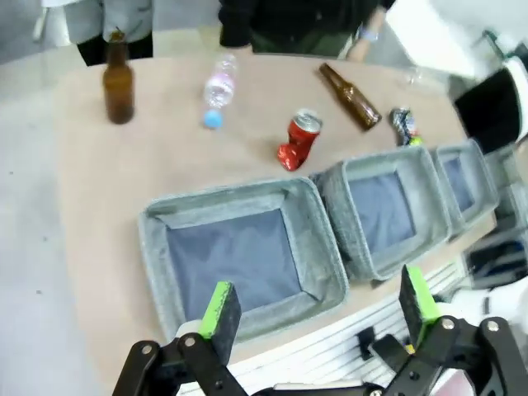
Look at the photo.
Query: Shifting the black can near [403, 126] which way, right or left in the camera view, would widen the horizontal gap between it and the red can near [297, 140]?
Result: right
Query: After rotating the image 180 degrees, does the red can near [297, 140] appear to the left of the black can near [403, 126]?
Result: no
